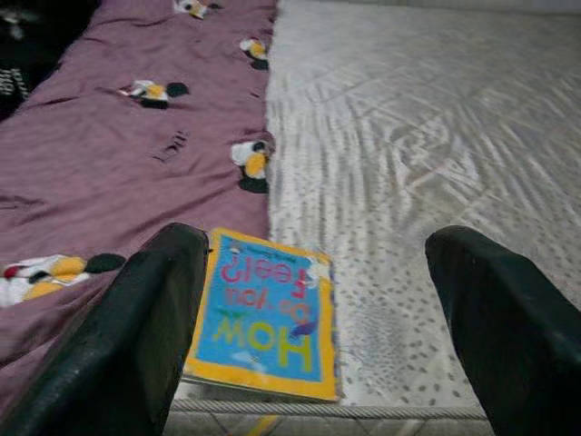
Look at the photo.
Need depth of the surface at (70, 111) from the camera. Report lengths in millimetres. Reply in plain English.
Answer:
Along the camera's viewing axis, the surface at (70, 111) is 687 millimetres out.
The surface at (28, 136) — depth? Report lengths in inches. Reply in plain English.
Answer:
The surface at (28, 136) appears at a camera distance of 24.8 inches.
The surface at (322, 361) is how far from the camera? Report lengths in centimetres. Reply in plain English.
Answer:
The surface at (322, 361) is at a depth of 39.0 centimetres.
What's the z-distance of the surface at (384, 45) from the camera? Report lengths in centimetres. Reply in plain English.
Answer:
The distance from the camera to the surface at (384, 45) is 101.3 centimetres.
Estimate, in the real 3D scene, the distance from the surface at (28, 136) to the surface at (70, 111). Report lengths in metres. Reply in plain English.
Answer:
The distance separating the surface at (28, 136) and the surface at (70, 111) is roughly 0.090 metres.
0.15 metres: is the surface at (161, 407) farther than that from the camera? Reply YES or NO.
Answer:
NO
